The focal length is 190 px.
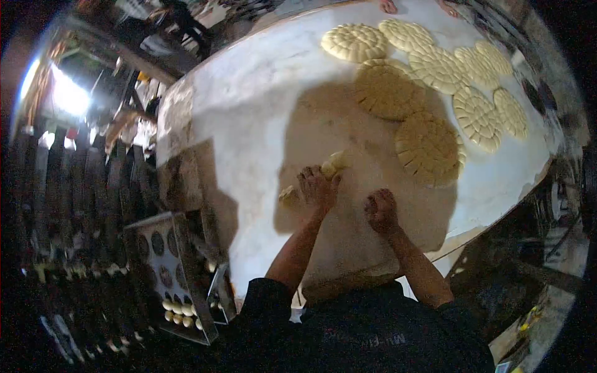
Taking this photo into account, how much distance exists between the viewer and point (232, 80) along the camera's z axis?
2.275ft

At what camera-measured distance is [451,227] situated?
44.6cm

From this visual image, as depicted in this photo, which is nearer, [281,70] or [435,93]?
[435,93]

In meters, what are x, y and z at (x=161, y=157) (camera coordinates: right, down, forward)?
(-0.680, -0.157, 0.731)

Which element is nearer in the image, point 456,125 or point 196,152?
point 456,125

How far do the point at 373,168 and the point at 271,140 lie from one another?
0.333 meters

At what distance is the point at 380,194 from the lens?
1.609 ft

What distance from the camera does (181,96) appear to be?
0.778m

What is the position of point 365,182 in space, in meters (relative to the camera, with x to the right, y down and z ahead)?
(0.170, -0.021, 0.503)

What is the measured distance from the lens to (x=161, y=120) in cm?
78.8

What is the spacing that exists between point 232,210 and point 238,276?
22.7 centimetres

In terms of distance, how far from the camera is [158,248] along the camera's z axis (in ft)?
1.689

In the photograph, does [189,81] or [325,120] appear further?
[189,81]

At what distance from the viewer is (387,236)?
481mm

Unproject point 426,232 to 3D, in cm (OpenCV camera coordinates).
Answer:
(36.2, 12.3, 46.2)

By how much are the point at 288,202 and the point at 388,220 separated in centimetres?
28.9

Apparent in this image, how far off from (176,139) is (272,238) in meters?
0.640

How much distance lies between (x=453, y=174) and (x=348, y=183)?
0.337 meters

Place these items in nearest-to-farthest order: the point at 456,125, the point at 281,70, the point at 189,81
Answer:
the point at 456,125 < the point at 281,70 < the point at 189,81

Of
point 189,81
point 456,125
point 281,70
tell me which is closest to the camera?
point 456,125

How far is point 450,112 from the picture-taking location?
0.457m

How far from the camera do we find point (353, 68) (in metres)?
0.556

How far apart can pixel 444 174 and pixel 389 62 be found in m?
0.439
